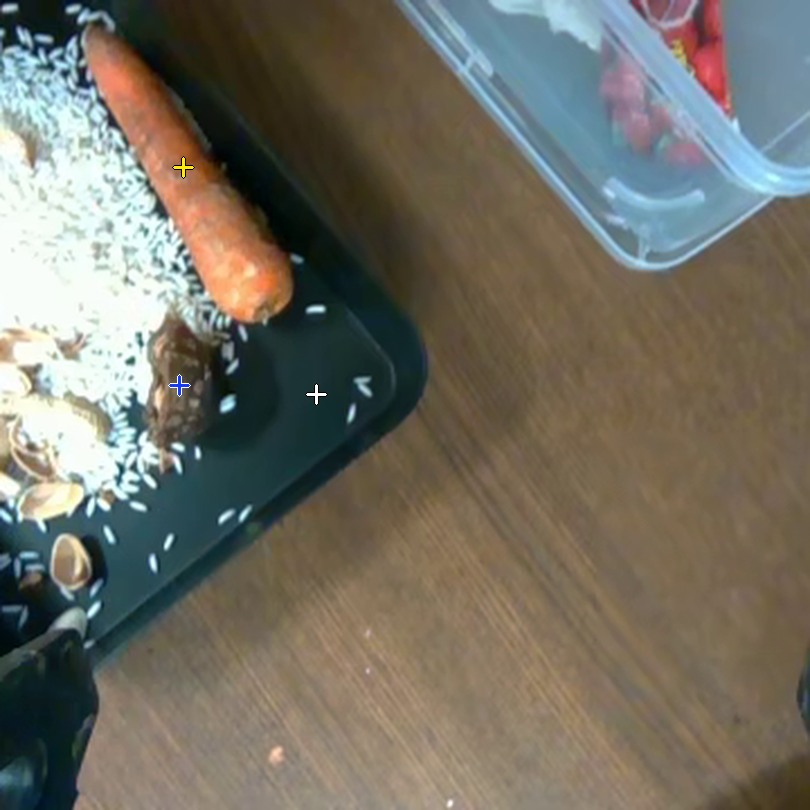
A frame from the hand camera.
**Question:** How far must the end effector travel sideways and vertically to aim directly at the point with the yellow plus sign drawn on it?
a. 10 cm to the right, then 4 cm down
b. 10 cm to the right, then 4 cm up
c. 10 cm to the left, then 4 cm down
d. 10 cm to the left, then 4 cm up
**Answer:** d

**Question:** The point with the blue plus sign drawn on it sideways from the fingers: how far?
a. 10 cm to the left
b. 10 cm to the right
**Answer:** a

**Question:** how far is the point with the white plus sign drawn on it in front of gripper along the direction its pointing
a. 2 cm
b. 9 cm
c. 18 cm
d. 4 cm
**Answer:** c

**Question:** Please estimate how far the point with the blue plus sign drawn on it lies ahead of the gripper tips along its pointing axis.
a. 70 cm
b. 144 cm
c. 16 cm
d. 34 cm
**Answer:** c

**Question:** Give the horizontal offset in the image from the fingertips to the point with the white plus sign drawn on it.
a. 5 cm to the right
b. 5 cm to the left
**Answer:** b

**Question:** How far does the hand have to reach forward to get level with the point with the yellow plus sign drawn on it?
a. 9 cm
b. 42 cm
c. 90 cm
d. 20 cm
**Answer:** d

